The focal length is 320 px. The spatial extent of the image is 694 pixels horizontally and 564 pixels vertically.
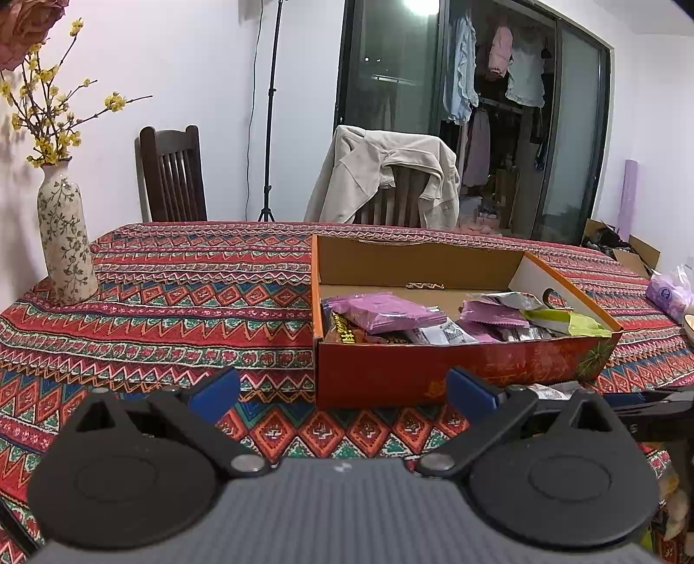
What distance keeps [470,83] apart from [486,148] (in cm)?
110.6

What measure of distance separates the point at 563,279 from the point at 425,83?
1.95 meters

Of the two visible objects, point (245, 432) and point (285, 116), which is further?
point (285, 116)

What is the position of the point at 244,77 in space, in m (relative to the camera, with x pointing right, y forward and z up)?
(-0.508, 1.342, 1.078)

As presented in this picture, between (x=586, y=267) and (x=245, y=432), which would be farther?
(x=586, y=267)

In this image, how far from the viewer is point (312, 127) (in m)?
1.70

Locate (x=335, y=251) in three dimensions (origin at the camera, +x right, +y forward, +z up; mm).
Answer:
(-12, 417, 49)

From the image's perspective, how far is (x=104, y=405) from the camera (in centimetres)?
7.0

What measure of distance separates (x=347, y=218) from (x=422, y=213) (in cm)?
30.6

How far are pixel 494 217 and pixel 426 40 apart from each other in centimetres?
257.0

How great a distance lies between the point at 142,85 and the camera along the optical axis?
0.58 meters

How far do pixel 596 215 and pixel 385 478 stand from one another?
3155 mm

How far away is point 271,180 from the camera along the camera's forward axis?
5.689 feet

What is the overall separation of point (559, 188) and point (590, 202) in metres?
0.35

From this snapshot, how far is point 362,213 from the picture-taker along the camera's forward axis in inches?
49.23

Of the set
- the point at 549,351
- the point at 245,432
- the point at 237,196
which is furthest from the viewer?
the point at 237,196

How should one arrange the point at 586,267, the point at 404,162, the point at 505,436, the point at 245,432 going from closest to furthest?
the point at 505,436 → the point at 245,432 → the point at 586,267 → the point at 404,162

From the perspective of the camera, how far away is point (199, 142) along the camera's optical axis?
103.9 cm

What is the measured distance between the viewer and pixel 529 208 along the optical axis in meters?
3.12

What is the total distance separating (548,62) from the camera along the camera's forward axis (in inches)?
82.96

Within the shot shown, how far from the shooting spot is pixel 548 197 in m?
2.23

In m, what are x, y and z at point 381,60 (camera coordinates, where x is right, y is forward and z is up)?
(0.233, 1.685, 1.462)
